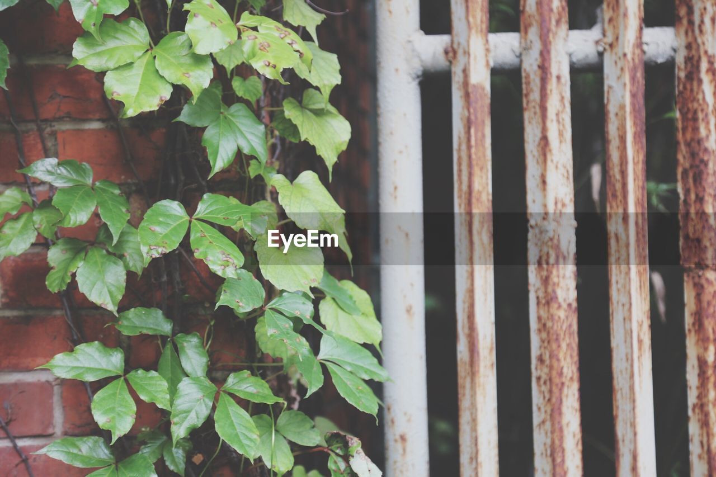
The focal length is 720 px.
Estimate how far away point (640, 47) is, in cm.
97.9
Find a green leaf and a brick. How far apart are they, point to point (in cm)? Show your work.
Green leaf: at (312, 206), depth: about 82.8 cm
Brick: at (113, 152), depth: about 90.1 cm
Offset in the image plane: about 26.3 cm
Depth offset = 90.1 - 82.8 = 7.3 cm
Straight-line distance = sqrt(offset in the image plane^2 + depth offset^2) = sqrt(26.3^2 + 7.3^2) = 27.3 cm
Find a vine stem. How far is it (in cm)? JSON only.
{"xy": [250, 364], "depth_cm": 88.0}
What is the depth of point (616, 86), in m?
0.98
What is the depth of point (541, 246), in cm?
97.4
